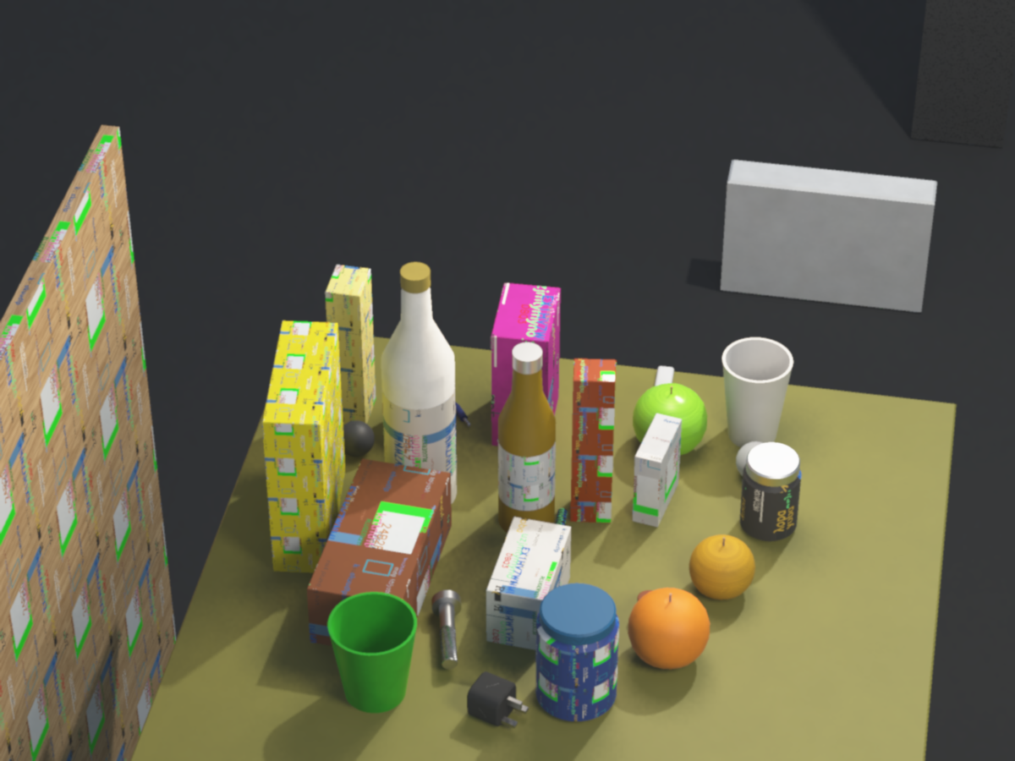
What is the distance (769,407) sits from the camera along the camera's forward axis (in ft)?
9.760

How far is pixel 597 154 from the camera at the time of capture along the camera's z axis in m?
4.732

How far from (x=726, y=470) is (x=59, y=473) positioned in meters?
0.724

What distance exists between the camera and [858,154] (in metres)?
4.731

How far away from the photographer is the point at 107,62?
494.8 centimetres

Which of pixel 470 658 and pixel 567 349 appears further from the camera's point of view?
pixel 567 349

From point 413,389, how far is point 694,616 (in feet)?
1.224

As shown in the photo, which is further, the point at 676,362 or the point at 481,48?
the point at 481,48

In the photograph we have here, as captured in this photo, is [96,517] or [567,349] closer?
[96,517]

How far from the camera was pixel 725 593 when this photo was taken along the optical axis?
9.225ft

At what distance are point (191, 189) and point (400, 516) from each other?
6.335 feet

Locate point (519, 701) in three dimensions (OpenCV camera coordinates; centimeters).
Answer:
(1.2, 31.4, 269.3)

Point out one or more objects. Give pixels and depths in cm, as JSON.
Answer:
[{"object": "bolt", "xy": [447, 614], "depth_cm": 279.5}, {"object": "charger", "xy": [494, 700], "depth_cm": 268.6}]

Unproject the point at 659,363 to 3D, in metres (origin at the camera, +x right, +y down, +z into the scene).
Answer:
(0.237, -0.027, 4.304)

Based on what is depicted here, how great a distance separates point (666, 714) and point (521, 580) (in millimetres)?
197

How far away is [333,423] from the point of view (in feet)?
9.391

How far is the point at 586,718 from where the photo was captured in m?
2.704

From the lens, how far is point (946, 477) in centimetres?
298.6
